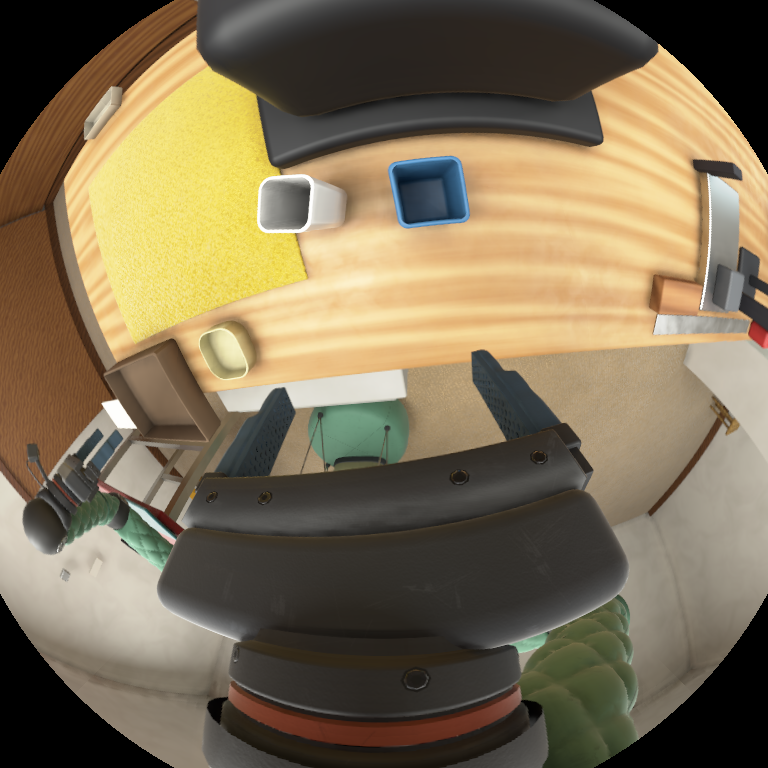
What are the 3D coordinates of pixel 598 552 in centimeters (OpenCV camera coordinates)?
(3.9, 3.1, 3.0)

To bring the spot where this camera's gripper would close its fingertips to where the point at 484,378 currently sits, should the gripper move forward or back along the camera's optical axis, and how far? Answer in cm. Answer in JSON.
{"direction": "back", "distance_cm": 2.7}

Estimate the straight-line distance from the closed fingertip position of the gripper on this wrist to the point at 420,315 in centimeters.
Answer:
21.0

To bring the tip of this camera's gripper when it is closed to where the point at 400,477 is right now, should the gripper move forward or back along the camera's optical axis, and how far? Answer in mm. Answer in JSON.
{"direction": "back", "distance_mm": 92}

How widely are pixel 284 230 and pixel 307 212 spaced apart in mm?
115

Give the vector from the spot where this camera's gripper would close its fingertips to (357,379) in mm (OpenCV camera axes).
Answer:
(-64, -11, 521)

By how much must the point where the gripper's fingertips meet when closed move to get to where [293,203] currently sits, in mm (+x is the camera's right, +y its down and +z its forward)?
(-91, -188, 67)

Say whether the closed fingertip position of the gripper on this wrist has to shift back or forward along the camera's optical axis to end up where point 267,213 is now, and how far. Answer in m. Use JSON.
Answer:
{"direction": "forward", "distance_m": 0.027}

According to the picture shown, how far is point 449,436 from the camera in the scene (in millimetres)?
1483

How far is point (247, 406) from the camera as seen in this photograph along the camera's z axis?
2.544ft

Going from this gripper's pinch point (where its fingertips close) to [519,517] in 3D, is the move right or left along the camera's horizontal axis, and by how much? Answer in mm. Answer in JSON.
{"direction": "right", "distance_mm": 31}

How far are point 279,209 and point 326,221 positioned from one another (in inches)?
1.91

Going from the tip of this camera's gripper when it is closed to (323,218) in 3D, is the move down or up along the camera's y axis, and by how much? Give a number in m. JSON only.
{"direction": "up", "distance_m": 0.147}

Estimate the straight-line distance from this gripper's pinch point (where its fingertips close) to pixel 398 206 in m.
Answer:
0.146

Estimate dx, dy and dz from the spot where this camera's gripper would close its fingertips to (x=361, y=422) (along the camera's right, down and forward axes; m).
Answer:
(-0.098, 0.174, 1.026)

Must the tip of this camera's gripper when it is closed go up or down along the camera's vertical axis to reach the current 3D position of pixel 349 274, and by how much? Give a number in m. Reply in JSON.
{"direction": "up", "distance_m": 0.138}

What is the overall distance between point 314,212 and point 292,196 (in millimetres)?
78

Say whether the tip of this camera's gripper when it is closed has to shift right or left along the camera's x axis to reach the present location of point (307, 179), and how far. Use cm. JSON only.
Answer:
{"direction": "left", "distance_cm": 5.5}

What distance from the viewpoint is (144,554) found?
43.0 centimetres

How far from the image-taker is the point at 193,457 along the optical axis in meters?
2.023
